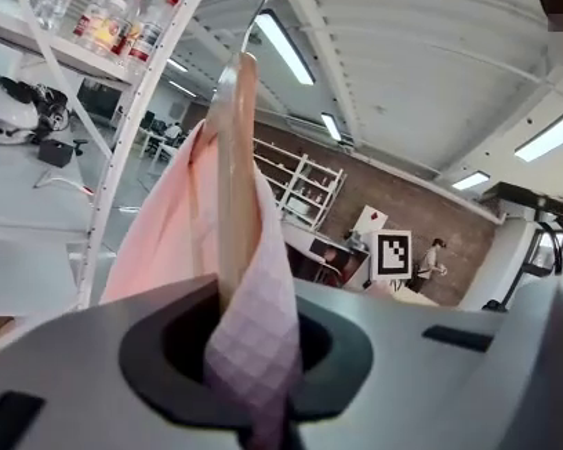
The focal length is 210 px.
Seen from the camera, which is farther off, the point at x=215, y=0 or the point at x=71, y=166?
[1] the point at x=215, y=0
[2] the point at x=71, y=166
[1]
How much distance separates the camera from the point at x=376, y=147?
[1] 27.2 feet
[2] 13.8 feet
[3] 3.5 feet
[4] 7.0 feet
[2]
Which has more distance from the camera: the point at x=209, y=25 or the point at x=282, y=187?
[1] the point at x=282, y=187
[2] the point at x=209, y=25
[1]
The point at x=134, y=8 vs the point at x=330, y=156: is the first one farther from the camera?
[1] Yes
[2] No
[2]
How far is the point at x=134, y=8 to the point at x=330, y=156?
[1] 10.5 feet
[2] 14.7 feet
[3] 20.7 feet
[2]
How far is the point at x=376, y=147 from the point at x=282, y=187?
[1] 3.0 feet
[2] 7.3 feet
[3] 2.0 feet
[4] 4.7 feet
[2]
